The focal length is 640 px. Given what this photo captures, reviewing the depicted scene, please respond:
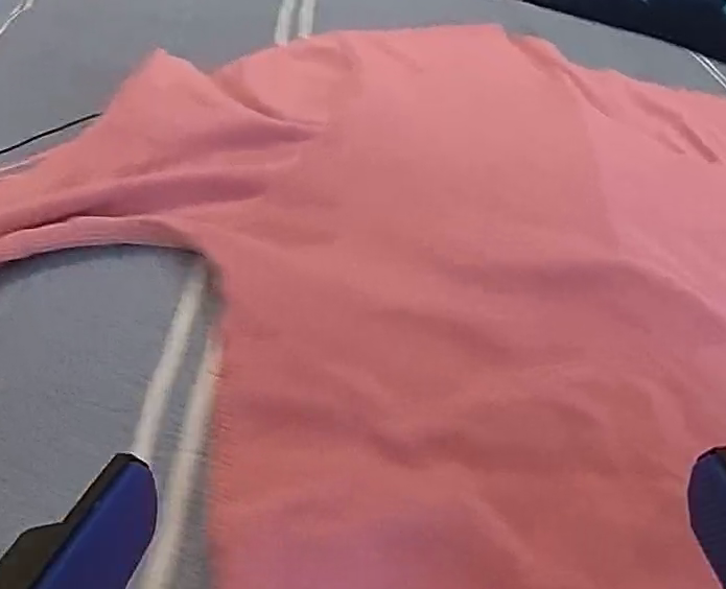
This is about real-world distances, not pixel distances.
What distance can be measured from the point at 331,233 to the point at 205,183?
2.19 inches

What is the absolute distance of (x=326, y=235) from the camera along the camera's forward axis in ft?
0.708

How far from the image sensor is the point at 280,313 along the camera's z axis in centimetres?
19.0

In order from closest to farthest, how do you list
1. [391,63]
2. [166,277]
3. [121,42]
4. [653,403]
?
[653,403] → [166,277] → [391,63] → [121,42]

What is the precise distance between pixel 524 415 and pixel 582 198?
0.369 feet

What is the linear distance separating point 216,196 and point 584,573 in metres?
0.175

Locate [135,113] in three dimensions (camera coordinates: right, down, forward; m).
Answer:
(-0.103, -0.079, 0.267)

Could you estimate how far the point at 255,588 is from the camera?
13.3 cm

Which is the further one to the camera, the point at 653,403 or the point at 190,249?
the point at 190,249

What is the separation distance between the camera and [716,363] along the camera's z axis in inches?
7.66

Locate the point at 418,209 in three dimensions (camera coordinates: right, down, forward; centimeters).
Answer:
(2.0, -3.1, 23.0)

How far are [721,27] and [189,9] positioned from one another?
1.375 feet

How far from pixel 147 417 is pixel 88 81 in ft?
0.907

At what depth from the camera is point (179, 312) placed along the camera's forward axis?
0.197m

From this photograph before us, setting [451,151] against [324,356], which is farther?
[451,151]

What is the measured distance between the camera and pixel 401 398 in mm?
173

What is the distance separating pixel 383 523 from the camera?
0.147 meters

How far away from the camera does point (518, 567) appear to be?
0.142m

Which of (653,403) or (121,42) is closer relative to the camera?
(653,403)

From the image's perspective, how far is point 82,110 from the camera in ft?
1.103

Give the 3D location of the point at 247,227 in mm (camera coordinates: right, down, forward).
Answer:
(-40, -23, 217)

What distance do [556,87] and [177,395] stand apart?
24.5cm

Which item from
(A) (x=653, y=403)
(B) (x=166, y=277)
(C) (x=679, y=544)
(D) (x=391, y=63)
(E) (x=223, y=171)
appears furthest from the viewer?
(D) (x=391, y=63)
